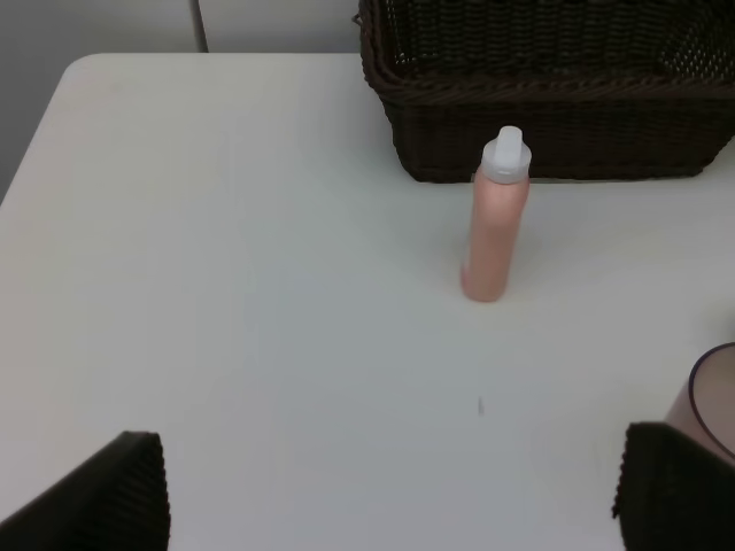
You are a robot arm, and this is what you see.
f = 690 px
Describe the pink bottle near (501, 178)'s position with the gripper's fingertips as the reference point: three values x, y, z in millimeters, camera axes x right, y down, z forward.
[68, -87, 269]

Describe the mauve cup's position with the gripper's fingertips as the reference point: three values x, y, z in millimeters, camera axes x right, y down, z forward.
[152, 15, 199]

